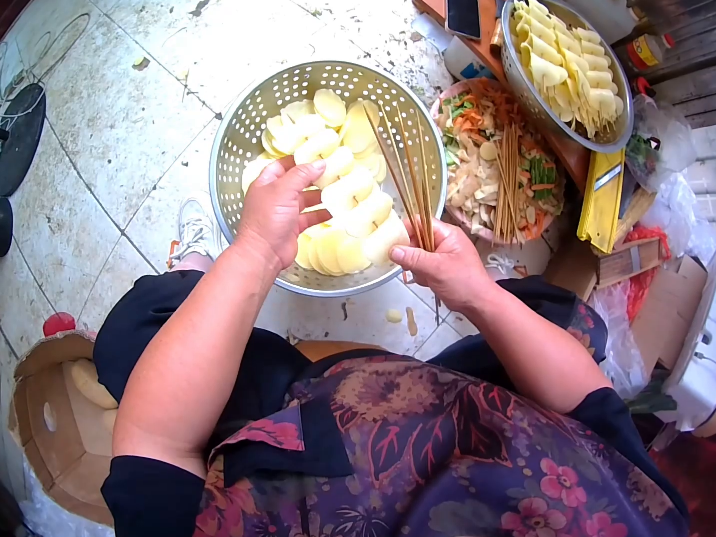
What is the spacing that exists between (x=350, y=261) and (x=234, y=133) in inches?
9.91

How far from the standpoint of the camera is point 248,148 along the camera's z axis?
1.360 ft

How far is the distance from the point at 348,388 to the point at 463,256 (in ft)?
0.559

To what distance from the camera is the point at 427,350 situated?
0.799 meters

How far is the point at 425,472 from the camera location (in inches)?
7.65

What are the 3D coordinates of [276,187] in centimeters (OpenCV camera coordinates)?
(-7.4, -7.3, 26.7)

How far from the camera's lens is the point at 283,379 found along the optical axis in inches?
15.52

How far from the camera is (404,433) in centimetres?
22.0

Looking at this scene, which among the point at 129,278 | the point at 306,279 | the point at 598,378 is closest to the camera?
the point at 598,378

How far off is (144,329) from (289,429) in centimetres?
16.3

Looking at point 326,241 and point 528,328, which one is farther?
point 326,241

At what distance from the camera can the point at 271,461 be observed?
186mm

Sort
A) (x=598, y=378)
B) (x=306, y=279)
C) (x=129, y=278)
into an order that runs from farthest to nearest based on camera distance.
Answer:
1. (x=129, y=278)
2. (x=306, y=279)
3. (x=598, y=378)

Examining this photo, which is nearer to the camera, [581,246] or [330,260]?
[330,260]

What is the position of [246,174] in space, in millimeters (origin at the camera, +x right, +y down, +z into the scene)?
(-165, -137, 419)

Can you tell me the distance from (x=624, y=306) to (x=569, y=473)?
815mm

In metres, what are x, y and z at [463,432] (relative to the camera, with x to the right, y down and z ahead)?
(0.081, 0.131, 0.209)

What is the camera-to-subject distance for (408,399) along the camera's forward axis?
25.9 centimetres

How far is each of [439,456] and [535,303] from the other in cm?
29.4

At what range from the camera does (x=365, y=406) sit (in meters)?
0.250

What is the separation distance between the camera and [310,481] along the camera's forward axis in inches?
6.93

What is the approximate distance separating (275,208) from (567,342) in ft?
1.112
